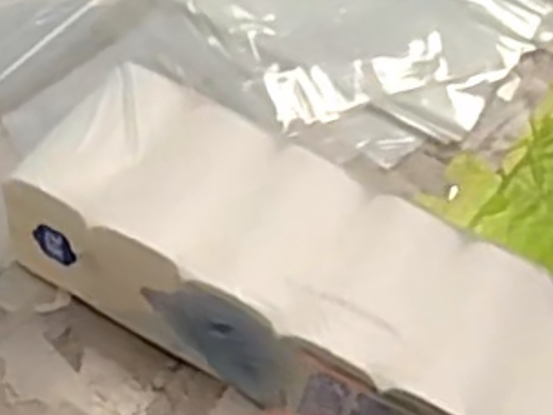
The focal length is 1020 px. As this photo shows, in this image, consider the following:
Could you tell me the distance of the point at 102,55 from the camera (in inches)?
31.45

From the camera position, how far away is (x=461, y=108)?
32.41 inches

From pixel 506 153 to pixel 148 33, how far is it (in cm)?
29.4

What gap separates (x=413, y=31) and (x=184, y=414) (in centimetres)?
39.9

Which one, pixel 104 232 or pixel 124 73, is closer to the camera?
pixel 104 232

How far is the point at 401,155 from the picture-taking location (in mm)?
775

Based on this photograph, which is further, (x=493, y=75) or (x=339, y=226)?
(x=493, y=75)

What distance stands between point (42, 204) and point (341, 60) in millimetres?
309

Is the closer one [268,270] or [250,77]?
[268,270]

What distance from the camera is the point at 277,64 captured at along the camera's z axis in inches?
32.21

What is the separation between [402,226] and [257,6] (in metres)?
0.304

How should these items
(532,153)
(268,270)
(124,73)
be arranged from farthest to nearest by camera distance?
(532,153) → (124,73) → (268,270)

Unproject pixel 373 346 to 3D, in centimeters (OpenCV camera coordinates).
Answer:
(5.4, 7.7, 56.6)

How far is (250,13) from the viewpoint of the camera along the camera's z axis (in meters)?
0.834

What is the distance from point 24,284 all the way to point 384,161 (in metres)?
0.278

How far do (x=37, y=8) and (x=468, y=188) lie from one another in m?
0.362

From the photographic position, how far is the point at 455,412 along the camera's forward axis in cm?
54.7

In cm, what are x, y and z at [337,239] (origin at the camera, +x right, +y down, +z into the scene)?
(3.6, 1.9, 61.1)

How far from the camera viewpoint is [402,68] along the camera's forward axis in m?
0.826

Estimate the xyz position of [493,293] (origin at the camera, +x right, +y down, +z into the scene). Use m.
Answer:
(0.126, 0.051, 0.604)

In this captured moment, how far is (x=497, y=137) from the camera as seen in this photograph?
2.640ft

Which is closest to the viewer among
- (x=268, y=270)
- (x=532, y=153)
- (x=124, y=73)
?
(x=268, y=270)

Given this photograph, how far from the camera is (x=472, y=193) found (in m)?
0.768
